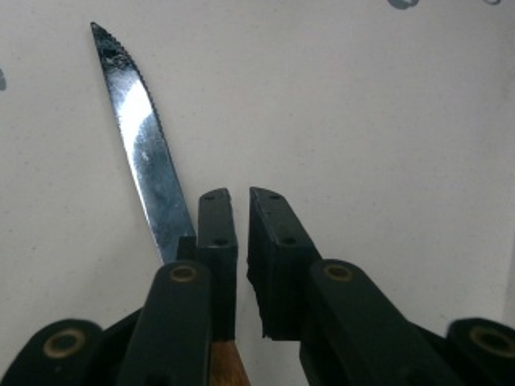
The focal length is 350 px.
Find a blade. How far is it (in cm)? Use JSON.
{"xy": [150, 161], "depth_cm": 12.4}
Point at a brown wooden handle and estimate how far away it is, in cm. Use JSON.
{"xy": [221, 361], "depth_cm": 8.3}
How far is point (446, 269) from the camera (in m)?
0.129
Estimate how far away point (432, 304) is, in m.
0.124
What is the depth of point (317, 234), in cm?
12.7
